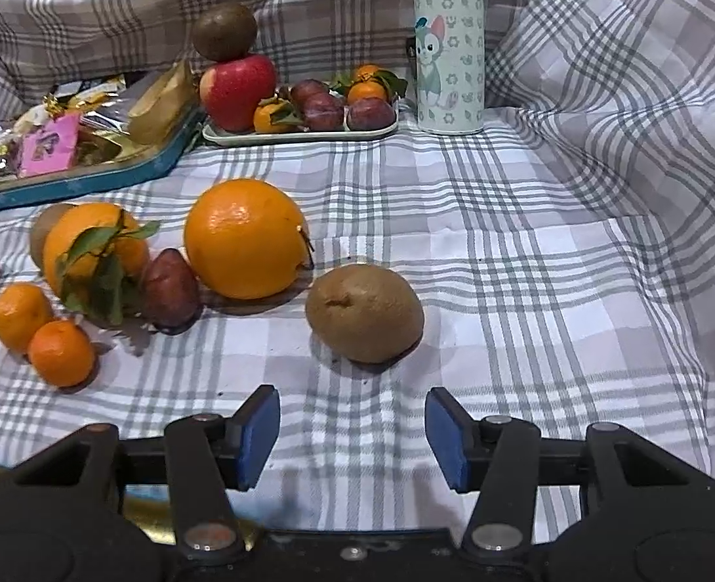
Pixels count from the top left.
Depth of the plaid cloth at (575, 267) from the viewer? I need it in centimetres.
Approximately 28.7 centimetres.
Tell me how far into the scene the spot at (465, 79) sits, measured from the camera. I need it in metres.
Approximately 0.402 metres.
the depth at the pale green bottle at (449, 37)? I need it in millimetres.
Approximately 382 millimetres.
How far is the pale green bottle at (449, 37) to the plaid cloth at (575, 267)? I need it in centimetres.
Approximately 23.4 centimetres.
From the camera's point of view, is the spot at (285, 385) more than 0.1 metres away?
Yes.
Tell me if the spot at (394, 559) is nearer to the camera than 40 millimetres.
No.
